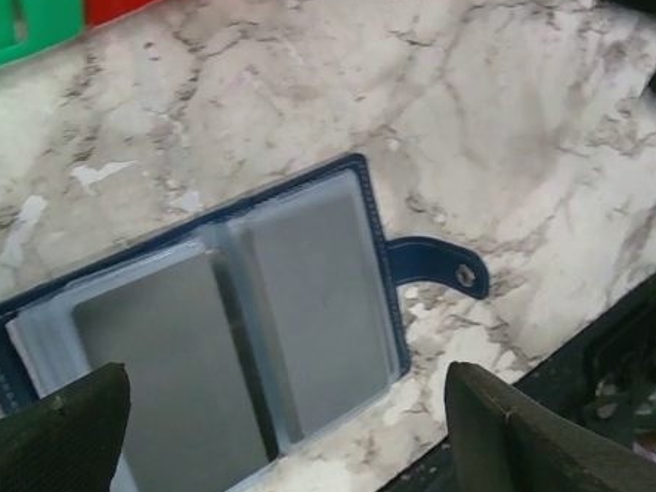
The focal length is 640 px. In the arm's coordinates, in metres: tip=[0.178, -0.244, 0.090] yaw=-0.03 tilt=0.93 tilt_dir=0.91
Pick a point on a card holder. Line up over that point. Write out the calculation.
Card holder: pixel (240, 309)
Where the gripper would land: (154, 325)
Gap right in the image ≈ 0.032 m
Gap up in the image ≈ 0.001 m
Image right, in the arm's axes = (cos(yaw), sin(yaw)) = (cos(-0.03), sin(-0.03)) = (1.000, -0.030)
Image up, in the arm's axes = (-sin(yaw), cos(yaw)) = (0.030, 1.000)
Move = gap right · image right + gap up · image up = 0.032 · (1.000, -0.030) + 0.001 · (0.030, 1.000) = (0.032, 0.000) m
Goal = tip + move = (0.178, -0.244) + (0.032, 0.000) = (0.210, -0.244) m
Distance to move = √(0.032² + 0.000²) = 0.032 m
Already lined up (within 0.02 m)? 0.032 ≥ 0.02, so no
